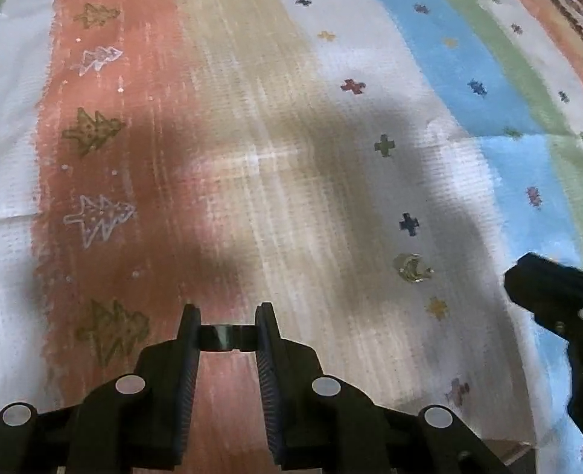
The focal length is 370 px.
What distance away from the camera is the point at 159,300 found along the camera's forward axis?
7.34 inches

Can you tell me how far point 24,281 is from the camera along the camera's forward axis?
16.9 cm

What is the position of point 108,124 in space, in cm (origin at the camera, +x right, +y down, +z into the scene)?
(-11.9, -7.5, 21.5)

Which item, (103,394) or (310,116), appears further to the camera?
(310,116)

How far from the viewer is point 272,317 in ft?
0.369

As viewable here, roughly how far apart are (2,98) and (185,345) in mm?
259

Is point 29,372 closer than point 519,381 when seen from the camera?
Yes

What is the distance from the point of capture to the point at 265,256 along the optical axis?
20.9 cm

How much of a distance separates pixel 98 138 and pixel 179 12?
0.142m

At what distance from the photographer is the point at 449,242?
0.778 feet

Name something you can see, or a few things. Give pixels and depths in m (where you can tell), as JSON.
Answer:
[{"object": "small dark glossy ring", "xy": [223, 338]}, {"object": "striped woven cloth", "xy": [341, 81], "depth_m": 0.265}]

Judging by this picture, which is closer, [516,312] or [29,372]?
[29,372]

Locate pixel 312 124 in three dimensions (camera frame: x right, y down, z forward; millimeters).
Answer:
(16, -76, 245)

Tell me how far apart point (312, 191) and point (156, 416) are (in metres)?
0.179

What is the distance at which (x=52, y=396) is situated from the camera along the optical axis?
5.99 inches

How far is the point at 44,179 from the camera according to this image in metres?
0.192

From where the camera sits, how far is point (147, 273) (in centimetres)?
19.0

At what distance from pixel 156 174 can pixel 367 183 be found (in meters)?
0.134
